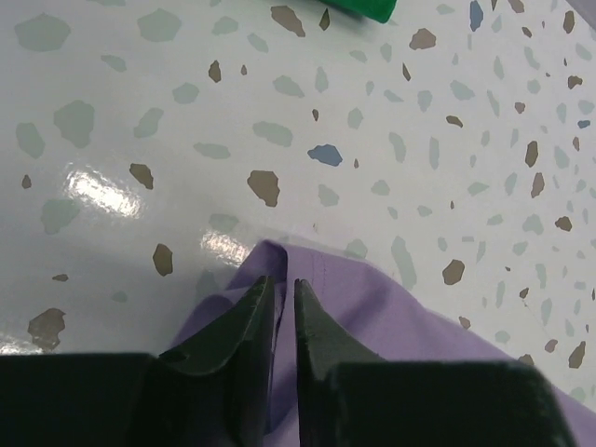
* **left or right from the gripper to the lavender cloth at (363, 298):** Right.
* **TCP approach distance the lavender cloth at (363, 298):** 0.7 inches.
